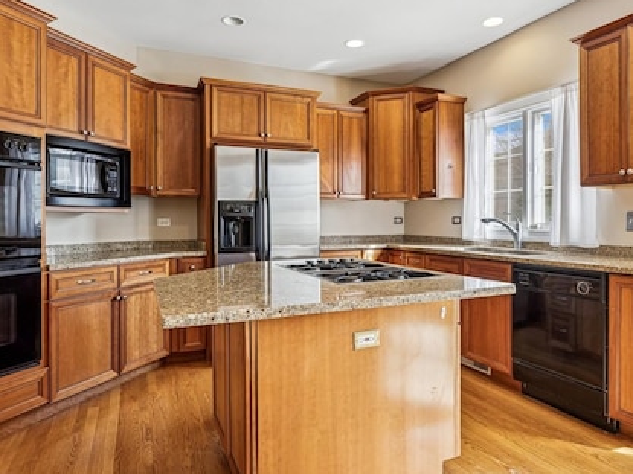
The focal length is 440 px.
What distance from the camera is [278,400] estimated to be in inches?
62.1

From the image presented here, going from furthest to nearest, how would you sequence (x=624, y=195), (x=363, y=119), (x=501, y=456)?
1. (x=363, y=119)
2. (x=624, y=195)
3. (x=501, y=456)

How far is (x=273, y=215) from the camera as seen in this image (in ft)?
12.7

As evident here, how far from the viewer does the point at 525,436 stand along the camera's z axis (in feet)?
7.91

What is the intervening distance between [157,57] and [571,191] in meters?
3.70

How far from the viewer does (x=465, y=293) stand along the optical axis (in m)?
1.64

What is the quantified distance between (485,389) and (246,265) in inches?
75.6

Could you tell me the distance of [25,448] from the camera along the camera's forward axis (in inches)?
91.1

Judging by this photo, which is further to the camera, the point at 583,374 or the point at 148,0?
the point at 148,0

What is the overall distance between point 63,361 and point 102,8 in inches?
100

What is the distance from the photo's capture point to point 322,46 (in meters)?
3.94

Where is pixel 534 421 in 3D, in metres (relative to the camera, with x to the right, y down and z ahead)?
(1.27, 1.07, 2.59)

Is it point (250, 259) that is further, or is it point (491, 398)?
point (250, 259)

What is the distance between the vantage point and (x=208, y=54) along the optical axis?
414 cm

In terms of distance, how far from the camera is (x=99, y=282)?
9.80 ft

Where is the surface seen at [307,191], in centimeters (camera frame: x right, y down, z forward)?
(-8, -43, 402)

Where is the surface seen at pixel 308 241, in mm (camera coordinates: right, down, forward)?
(-69, 35, 4025)

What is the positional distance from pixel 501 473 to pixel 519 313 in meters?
1.16

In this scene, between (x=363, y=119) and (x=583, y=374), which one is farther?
(x=363, y=119)

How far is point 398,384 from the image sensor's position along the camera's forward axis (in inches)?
70.1

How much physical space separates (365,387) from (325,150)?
10.1 feet

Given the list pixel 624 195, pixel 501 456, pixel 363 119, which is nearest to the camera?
pixel 501 456

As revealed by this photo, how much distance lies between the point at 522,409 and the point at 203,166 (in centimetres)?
303
